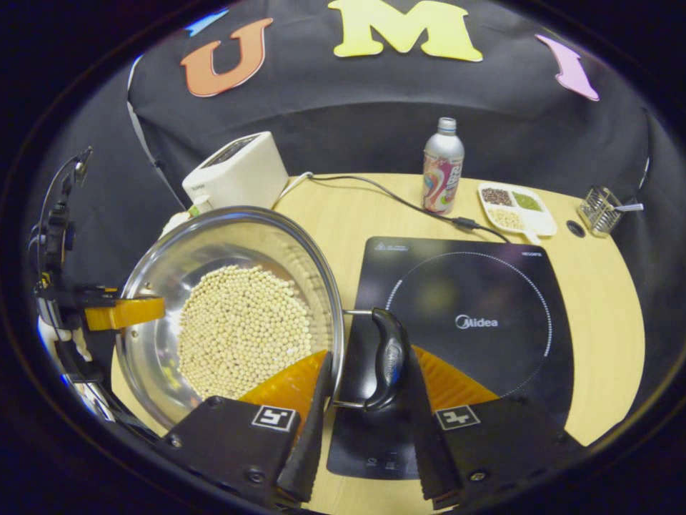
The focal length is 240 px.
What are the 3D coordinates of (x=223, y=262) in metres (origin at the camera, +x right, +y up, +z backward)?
(-0.134, -0.005, -0.232)

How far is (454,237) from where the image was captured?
0.360 m

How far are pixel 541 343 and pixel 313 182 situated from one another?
22.63 inches

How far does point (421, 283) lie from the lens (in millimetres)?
264

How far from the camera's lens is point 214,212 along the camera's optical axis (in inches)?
7.98

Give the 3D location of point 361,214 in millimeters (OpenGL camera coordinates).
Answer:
(35, 94, -432)

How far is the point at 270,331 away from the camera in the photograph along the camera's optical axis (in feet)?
0.646

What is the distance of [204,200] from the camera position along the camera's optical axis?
1.092 feet

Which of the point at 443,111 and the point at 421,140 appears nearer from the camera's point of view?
the point at 443,111

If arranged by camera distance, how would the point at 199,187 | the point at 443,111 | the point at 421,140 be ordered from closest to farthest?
the point at 199,187, the point at 443,111, the point at 421,140

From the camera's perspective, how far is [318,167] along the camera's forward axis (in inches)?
23.25

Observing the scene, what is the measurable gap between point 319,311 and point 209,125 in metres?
0.676

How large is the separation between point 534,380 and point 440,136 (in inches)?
15.30

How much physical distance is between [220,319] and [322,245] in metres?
0.228

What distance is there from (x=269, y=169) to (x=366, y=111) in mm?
265

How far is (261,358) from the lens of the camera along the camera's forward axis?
180 mm

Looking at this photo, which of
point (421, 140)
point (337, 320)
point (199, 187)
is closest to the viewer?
point (337, 320)

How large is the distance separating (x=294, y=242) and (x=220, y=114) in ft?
1.938

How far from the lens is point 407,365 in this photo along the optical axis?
4.68 inches

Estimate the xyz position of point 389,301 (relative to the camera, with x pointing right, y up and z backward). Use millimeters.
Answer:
(53, -58, -258)

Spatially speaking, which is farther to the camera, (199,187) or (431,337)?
(199,187)

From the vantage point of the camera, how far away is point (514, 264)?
24.6 cm
